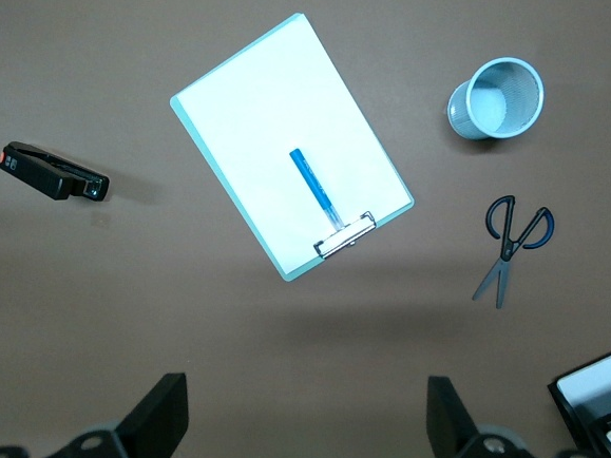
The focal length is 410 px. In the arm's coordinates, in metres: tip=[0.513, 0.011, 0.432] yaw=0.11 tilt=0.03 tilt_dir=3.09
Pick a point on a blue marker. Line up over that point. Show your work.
Blue marker: pixel (297, 154)
Spot straight below the gripper: (337, 246)
Gap right in the picture ≈ -0.055 m
Gap up in the picture ≈ 0.131 m
Picture right, in the arm's axes = (cos(yaw), sin(yaw)) = (cos(0.11), sin(0.11)) = (0.994, 0.110)
Picture up, in the arm's axes = (-sin(yaw), cos(yaw)) = (-0.110, 0.994)
Move = gap right × picture right + gap up × picture up = -0.055 × (0.994, 0.110) + 0.131 × (-0.110, 0.994) = (-0.069, 0.124) m
Target = tip + move = (0.513, 0.011) + (-0.069, 0.124) = (0.444, 0.135) m
Length of the move = √((-0.069)² + 0.124²) = 0.142 m
Lined up already (within 0.02 m)? 0.142 ≥ 0.02, so no
